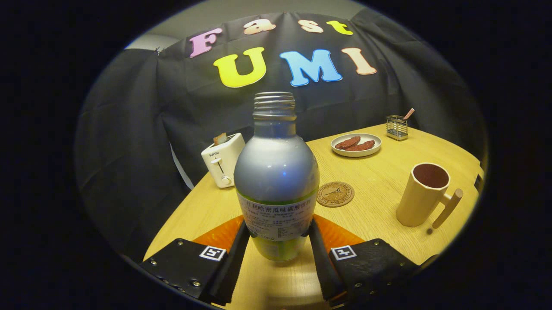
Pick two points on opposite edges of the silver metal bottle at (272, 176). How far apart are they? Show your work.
Actual size: about 5.5 cm
Edge pixels: (234, 176), (318, 176)
Apparent size = 318 - 234 = 84 px
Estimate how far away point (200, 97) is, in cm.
65.0
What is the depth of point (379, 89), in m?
0.67
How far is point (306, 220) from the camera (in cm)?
10.2
